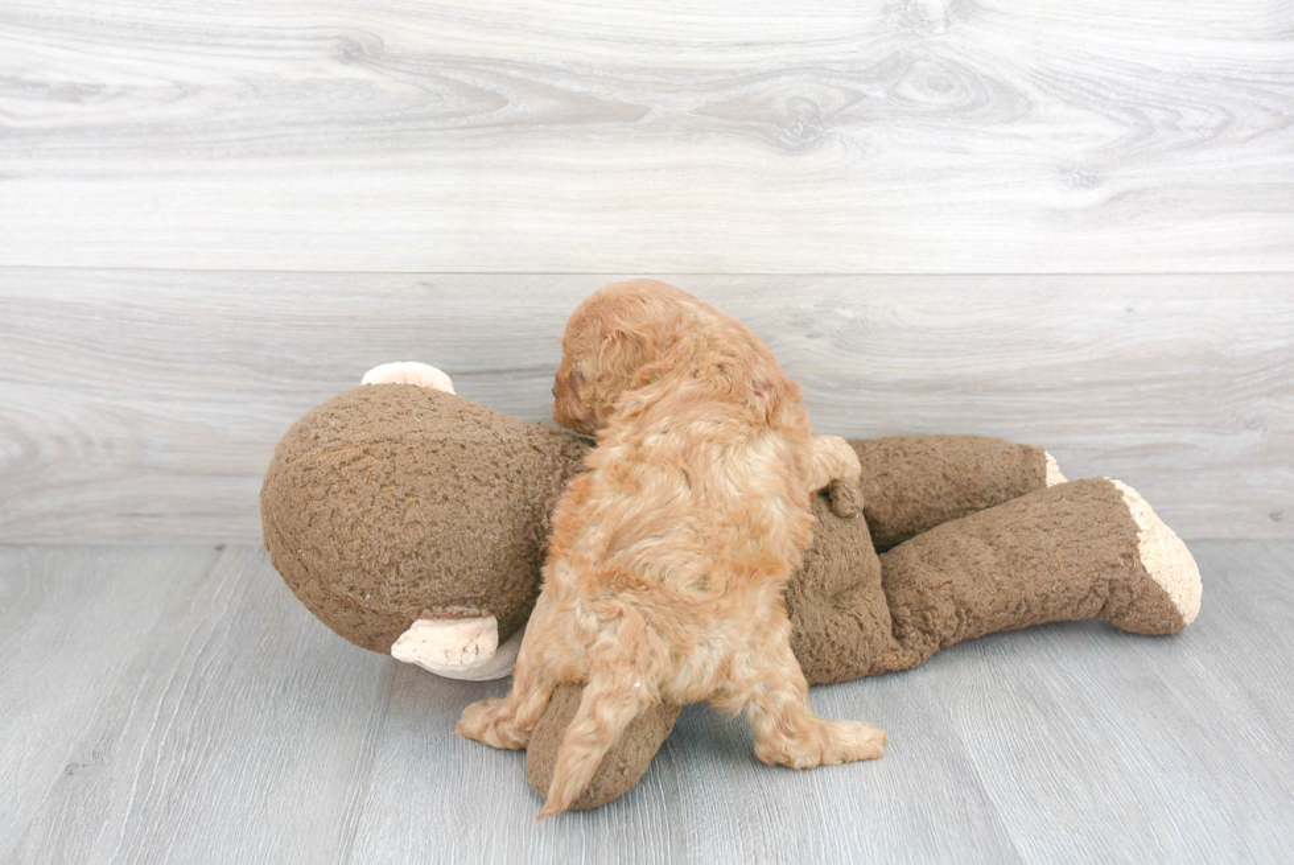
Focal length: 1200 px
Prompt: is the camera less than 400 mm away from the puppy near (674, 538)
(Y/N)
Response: N.

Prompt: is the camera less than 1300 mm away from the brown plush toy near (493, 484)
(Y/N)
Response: Y.

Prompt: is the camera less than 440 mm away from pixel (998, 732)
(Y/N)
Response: N.

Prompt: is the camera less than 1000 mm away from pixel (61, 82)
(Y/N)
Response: Y.

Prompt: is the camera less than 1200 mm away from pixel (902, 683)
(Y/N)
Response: Y.

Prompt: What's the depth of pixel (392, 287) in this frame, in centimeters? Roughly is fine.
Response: I'd estimate 88 cm.

